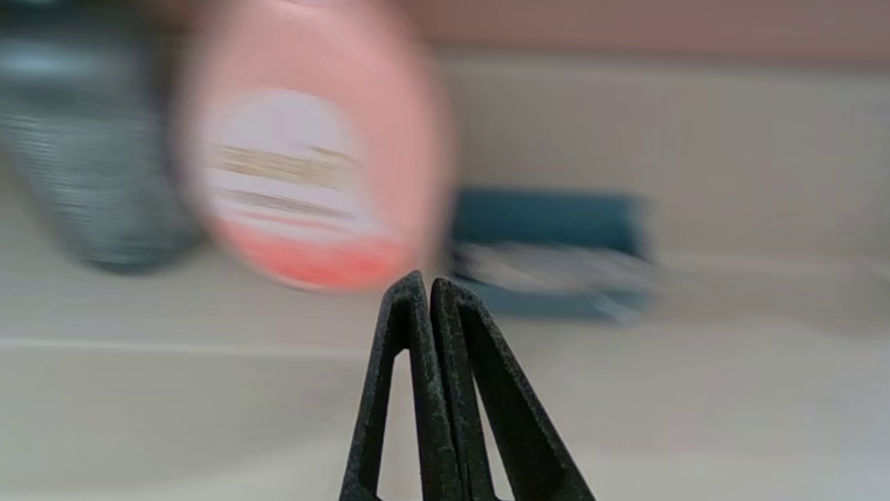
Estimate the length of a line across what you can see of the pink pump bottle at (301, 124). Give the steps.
Real size ~ 10.5 cm
Endpoints: (187, 124), (448, 124)
Size in pixels = 448 - 187 = 261 px
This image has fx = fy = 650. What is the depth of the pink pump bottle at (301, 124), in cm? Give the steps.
Depth = focal length * real size / size in pixels = 650 * 10.5 / 261 = 26.1 cm
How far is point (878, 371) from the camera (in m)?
0.36
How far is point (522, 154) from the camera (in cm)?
34.1
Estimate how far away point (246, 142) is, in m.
0.26
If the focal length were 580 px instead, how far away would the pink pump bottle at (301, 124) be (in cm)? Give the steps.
Depth = focal length * real size / size in pixels = 580 * 10.5 / 261 = 23.3 cm
